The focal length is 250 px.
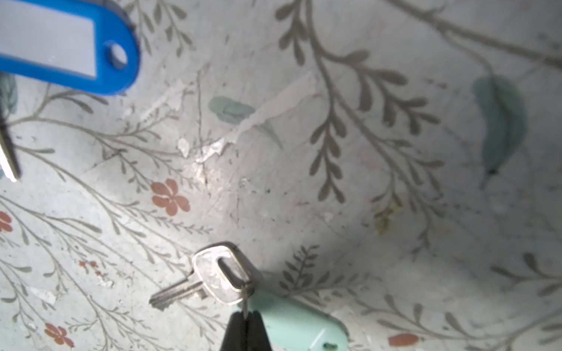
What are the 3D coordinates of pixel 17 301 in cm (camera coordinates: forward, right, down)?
(11.6, -14.4, 6.5)

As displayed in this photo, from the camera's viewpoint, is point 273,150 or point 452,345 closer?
point 273,150

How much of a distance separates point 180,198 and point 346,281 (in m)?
0.066

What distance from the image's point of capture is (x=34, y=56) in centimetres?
6.5

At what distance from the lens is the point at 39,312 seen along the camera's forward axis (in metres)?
0.118

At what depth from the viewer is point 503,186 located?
7.7 cm

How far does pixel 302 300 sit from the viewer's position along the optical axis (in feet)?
0.324

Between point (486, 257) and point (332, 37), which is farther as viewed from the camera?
point (486, 257)

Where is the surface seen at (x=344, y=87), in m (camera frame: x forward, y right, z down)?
(0.069, 0.016, -0.022)

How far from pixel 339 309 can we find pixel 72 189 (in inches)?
4.39

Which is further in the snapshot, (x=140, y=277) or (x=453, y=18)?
(x=140, y=277)

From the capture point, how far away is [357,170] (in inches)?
3.05

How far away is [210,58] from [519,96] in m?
0.076

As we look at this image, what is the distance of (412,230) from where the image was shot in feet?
0.275

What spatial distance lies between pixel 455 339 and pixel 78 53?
15.4cm

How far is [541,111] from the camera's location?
6.9cm

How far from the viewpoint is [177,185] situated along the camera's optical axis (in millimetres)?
83

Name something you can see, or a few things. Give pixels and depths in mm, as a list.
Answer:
- mint-green-tagged key [212, 279]: 98 mm
- blue tag [45, 35]: 63 mm
